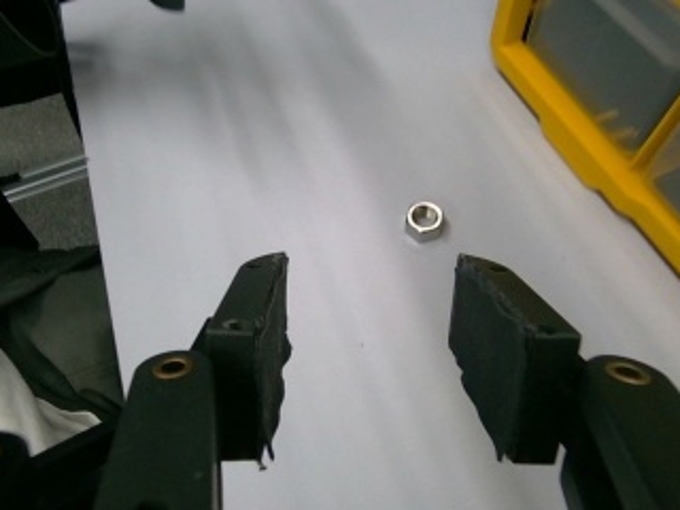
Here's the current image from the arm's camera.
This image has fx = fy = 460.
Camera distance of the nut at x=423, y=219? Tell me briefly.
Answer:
Roughly 0.280 m.
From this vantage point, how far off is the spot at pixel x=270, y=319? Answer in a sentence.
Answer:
The depth is 0.081 m.
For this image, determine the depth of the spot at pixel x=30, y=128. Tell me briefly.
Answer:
Somewhere near 1.152 m.
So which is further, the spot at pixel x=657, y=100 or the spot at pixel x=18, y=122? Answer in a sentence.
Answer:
That would be the spot at pixel x=18, y=122.
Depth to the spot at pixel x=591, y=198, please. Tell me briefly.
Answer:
Estimated at 0.282 m.
